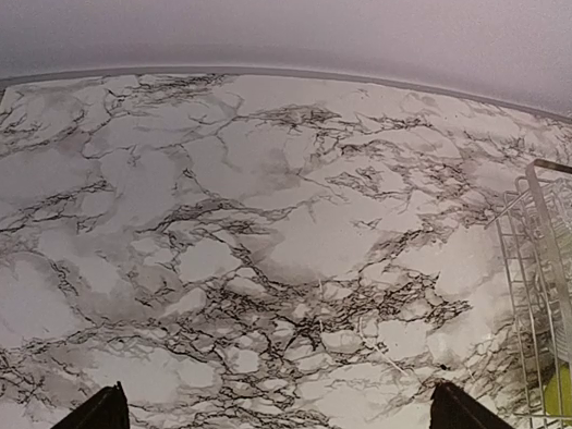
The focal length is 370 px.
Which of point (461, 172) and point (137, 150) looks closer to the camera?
point (137, 150)

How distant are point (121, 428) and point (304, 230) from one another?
29.3 centimetres

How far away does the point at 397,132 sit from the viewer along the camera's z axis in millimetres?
459

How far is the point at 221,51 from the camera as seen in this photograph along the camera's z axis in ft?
1.445

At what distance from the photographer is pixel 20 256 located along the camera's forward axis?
28.9 centimetres

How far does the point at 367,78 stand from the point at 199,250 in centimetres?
33.9

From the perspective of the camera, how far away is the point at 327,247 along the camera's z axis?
36.5cm

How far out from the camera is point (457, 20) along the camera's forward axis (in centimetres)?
42.3

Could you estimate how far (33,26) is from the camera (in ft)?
1.087

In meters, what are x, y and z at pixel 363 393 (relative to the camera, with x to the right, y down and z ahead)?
(0.072, 0.165, 0.307)

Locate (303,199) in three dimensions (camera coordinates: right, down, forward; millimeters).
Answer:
(18, -15, 383)

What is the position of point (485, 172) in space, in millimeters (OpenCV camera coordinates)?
(283, -60, 470)

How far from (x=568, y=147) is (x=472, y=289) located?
0.448 meters

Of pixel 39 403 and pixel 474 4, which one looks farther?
pixel 474 4

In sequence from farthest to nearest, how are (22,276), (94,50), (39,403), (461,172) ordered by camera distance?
(461,172)
(94,50)
(22,276)
(39,403)

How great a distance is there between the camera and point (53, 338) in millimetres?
268

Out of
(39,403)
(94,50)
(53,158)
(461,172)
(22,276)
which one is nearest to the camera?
(39,403)

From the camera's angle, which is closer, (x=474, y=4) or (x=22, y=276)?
(x=22, y=276)

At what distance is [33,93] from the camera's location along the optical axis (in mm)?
368

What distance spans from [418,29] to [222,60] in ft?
0.885

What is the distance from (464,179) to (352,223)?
0.628 ft

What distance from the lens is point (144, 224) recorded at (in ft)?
1.093

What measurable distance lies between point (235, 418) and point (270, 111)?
1.086 ft
